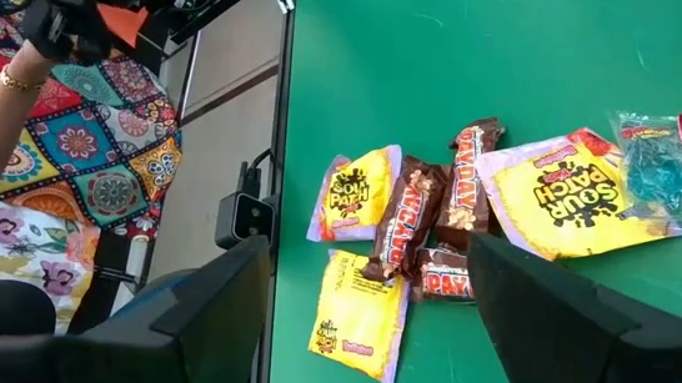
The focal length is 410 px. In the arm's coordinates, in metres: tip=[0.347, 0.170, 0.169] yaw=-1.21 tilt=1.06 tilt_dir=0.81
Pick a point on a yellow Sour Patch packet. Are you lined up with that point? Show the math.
Yellow Sour Patch packet: pixel (360, 324)
Going straight down, the gripper lands at: (537, 342)
Offset right in the picture ≈ -0.108 m
Offset up in the picture ≈ 0.023 m
Picture right, in the arm's axes = (cos(yaw), sin(yaw)) = (cos(-1.21), sin(-1.21)) = (0.353, -0.936)
Picture up, in the arm's axes = (-sin(yaw), cos(yaw)) = (0.936, 0.353)
Move = offset right × picture right + offset up × picture up = -0.108 × (0.353, -0.936) + 0.023 × (0.936, 0.353) = (-0.017, 0.109) m
Goal = tip + move = (0.347, 0.170) + (-0.017, 0.109) = (0.330, 0.279) m
Distance to move = √((-0.017)² + 0.109²) = 0.110 m
Lined up (within 0.02 m)? 0.110 ≥ 0.02, so no
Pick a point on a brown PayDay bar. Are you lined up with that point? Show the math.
Brown PayDay bar: pixel (442, 281)
Going straight down, the gripper lands at: (537, 342)
Offset right in the picture ≈ -0.038 m
Offset up in the picture ≈ 0.036 m
Picture right, in the arm's axes = (cos(yaw), sin(yaw)) = (cos(-1.21), sin(-1.21)) = (0.353, -0.936)
Picture up, in the arm's axes = (-sin(yaw), cos(yaw)) = (0.936, 0.353)
Move = offset right × picture right + offset up × picture up = -0.038 × (0.353, -0.936) + 0.036 × (0.936, 0.353) = (0.020, 0.048) m
Goal = tip + move = (0.347, 0.170) + (0.020, 0.048) = (0.367, 0.218) m
Distance to move = √(0.020² + 0.048²) = 0.052 m
Lined up (within 0.02 m)? 0.052 ≥ 0.02, so no
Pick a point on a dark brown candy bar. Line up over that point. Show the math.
Dark brown candy bar: pixel (406, 221)
Going straight down, the gripper lands at: (537, 342)
Offset right in the picture ≈ -0.055 m
Offset up in the picture ≈ 0.078 m
Picture right, in the arm's axes = (cos(yaw), sin(yaw)) = (cos(-1.21), sin(-1.21)) = (0.353, -0.936)
Picture up, in the arm's axes = (-sin(yaw), cos(yaw)) = (0.936, 0.353)
Move = offset right × picture right + offset up × picture up = -0.055 × (0.353, -0.936) + 0.078 × (0.936, 0.353) = (0.054, 0.079) m
Goal = tip + move = (0.347, 0.170) + (0.054, 0.079) = (0.401, 0.249) m
Distance to move = √(0.054² + 0.079²) = 0.096 m
Lined up before moving (within 0.02 m)? 0.096 ≥ 0.02, so no
